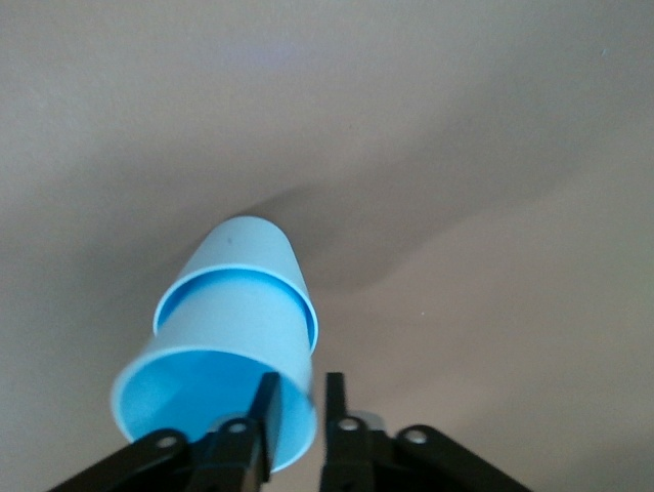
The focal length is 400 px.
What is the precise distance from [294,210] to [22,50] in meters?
0.157

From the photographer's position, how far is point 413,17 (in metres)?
0.208

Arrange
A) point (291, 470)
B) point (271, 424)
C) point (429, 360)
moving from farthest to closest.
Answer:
point (291, 470) → point (429, 360) → point (271, 424)

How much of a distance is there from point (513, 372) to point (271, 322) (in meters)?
0.273

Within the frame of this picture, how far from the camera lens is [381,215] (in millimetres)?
256

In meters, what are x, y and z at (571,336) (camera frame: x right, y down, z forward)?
(0.202, 0.075, 0.323)

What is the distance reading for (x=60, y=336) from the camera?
26.4cm

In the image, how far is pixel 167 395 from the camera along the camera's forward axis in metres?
0.161

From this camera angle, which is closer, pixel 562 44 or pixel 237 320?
pixel 237 320

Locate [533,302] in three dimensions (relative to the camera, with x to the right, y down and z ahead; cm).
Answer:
(16.1, 4.4, 30.5)

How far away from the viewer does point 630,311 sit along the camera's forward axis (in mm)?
316

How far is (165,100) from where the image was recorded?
0.692ft

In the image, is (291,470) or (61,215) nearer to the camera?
(61,215)

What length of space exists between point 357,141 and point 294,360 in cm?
14.1

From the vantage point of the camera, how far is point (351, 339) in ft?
0.983

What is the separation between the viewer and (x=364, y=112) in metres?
0.227

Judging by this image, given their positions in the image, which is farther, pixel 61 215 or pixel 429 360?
pixel 429 360

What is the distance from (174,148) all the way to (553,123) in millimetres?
227

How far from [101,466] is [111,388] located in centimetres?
22.1

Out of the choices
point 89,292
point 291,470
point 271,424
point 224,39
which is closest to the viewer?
point 271,424

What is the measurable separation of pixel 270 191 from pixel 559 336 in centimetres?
26.3

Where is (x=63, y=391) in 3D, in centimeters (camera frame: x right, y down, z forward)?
(-19.0, 10.4, 28.4)

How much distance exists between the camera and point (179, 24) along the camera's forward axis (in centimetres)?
19.7
